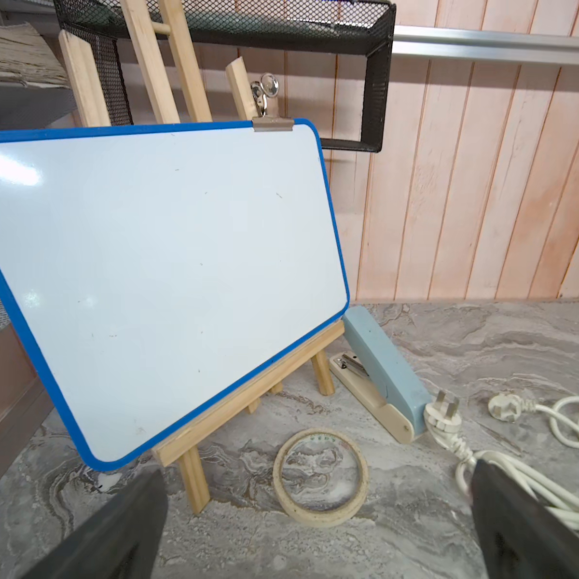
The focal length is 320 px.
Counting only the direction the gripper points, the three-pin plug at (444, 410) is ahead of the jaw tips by 17.9 cm.
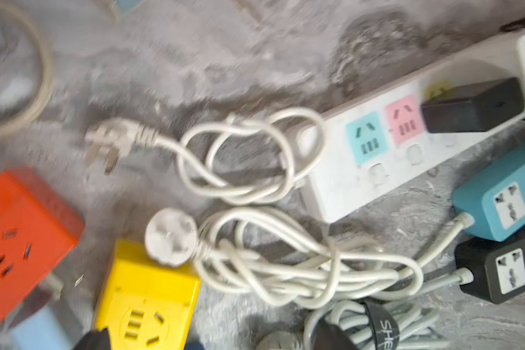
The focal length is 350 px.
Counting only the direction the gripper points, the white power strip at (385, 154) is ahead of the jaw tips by 20.0 cm.
